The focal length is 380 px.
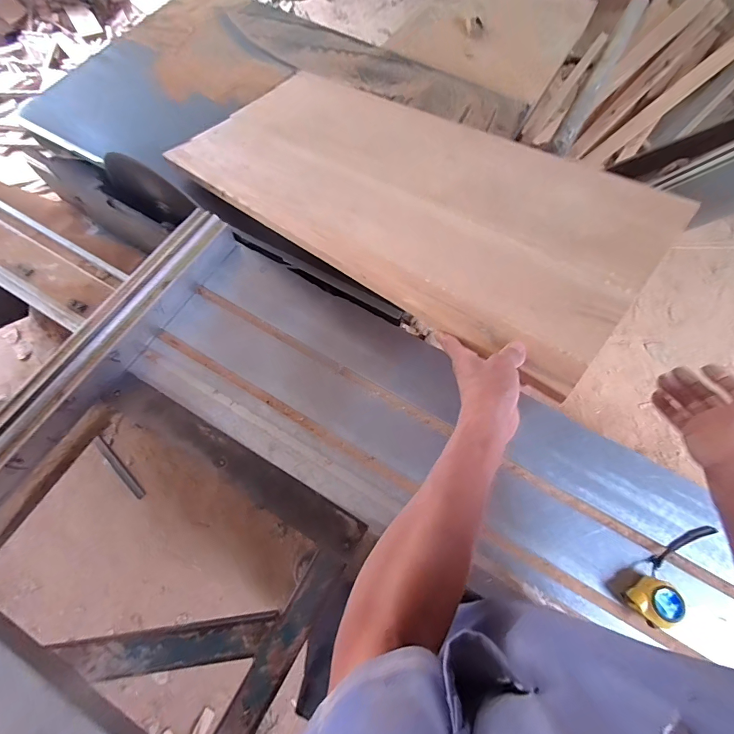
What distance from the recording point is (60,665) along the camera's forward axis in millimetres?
508

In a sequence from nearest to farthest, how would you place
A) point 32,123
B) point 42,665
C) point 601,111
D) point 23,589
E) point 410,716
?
1. point 410,716
2. point 42,665
3. point 32,123
4. point 23,589
5. point 601,111

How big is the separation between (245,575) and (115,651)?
841 mm

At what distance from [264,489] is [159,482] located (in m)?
1.01

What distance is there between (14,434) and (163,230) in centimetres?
46.3

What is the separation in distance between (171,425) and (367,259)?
1.310 feet

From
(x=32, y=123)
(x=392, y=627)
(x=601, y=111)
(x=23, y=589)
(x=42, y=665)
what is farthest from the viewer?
(x=601, y=111)

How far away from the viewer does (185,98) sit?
889 mm

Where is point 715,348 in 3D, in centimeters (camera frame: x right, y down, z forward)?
(142.7, -7.6, 154.9)

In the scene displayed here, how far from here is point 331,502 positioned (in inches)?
21.88

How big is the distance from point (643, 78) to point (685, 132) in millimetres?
307

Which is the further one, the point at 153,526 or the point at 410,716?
the point at 153,526

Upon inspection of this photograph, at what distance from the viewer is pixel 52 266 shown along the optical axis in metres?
0.78

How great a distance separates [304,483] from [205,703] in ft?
3.64

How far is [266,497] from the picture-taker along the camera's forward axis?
0.57 meters

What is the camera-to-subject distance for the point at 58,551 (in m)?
1.32

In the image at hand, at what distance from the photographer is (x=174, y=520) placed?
4.332 ft

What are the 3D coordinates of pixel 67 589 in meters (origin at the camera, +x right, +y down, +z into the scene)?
(-1.011, 0.752, 1.276)

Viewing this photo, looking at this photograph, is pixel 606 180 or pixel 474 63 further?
pixel 474 63

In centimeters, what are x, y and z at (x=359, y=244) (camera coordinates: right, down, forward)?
(-1.2, -18.5, 57.2)

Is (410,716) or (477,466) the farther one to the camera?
(477,466)

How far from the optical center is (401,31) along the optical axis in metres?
1.07

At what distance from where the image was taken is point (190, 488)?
4.392 ft
